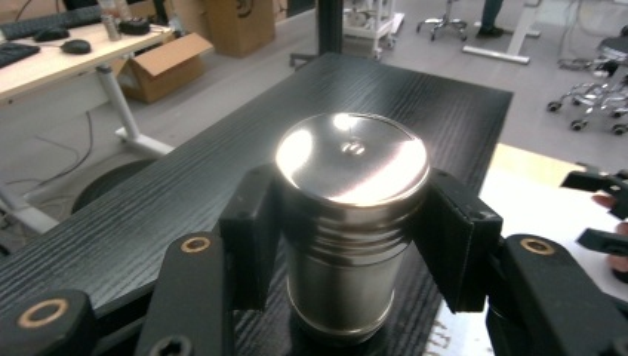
Given point (x=568, y=24) and point (x=440, y=200), return the one closer to the camera.
=> Point (x=440, y=200).
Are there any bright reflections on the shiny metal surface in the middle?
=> Yes, bright glare from the lights reflects off its top.
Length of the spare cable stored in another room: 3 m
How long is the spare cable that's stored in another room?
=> The spare cable is 3 m long.
Is it the case that point (x=243, y=284) lies farther from the camera than point (x=455, y=60)? True or false?
=> False.
Which is nearer to us in this shot, the lidded steel canister located at (x=348, y=223) or point (x=264, y=63)?
=> The lidded steel canister located at (x=348, y=223).
Say whether point (x=159, y=46) sits closer to the lens than point (x=566, y=149) does. True or false?
=> False.
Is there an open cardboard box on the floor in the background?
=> Yes, an open cardboard box sits on the floor near the desk.
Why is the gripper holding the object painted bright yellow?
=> The gripper isn't yellow; it is black with small brass-coloured rings.
